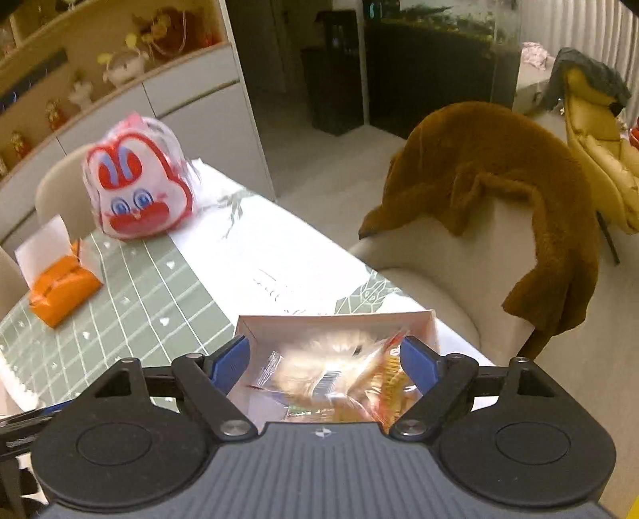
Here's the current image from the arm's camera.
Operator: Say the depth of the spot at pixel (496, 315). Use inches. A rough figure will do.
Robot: 21 in
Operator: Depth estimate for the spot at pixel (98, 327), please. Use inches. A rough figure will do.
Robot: 15 in
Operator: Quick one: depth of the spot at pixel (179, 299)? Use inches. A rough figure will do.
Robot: 16 in
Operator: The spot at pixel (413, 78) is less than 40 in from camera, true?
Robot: No
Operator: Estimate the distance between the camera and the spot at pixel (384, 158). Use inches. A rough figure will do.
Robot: 74 in
